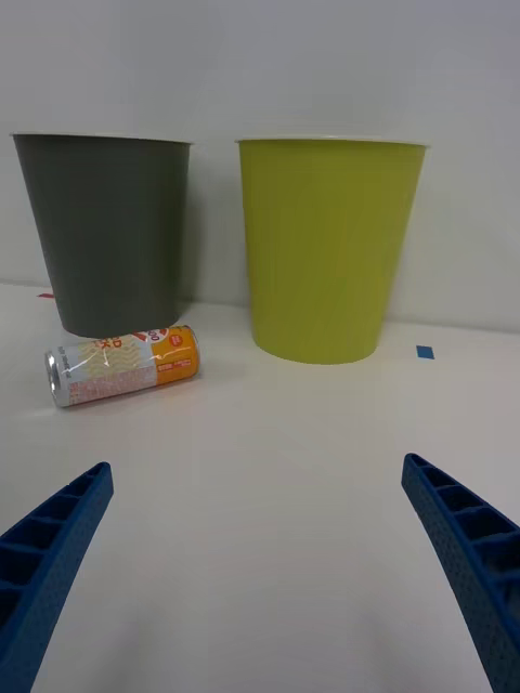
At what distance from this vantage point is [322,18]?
492 mm

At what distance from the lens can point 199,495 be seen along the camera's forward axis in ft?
0.937

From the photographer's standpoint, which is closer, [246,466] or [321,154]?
[246,466]

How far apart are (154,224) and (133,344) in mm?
170

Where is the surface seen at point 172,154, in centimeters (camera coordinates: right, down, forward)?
(-9.6, -21.6, 47.2)

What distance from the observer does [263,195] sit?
42.1 cm

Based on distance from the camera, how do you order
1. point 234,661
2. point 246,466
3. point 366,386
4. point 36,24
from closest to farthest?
point 234,661 < point 246,466 < point 366,386 < point 36,24

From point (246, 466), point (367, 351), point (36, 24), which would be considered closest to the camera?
point (246, 466)

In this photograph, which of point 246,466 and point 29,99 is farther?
point 29,99

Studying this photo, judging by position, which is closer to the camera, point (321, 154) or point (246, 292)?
point (321, 154)

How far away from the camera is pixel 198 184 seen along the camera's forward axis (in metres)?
0.602

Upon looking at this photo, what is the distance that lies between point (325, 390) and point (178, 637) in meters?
0.266

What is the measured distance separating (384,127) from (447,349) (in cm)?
28.9

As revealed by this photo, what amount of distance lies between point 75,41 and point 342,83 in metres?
0.357

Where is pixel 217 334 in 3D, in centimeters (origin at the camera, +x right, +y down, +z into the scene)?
(-5.4, -1.7, 55.3)

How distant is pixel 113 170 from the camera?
43.4 cm

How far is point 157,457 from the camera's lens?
1.049ft

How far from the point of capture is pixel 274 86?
53.0 cm

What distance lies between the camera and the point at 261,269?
46.4cm

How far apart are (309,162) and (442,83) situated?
251 millimetres

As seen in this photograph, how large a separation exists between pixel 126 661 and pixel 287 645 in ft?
0.242

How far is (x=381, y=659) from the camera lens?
0.193m

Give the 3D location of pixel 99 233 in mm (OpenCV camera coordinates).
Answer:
(-174, -125, 463)
